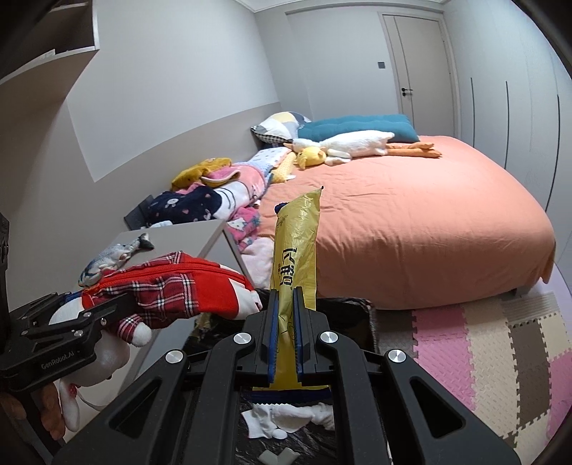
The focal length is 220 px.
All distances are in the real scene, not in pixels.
point (118, 130) → point (176, 332) length	79 cm.
Euclidean distance the yellow wrapper at (295, 264) to point (274, 61)	305 cm.
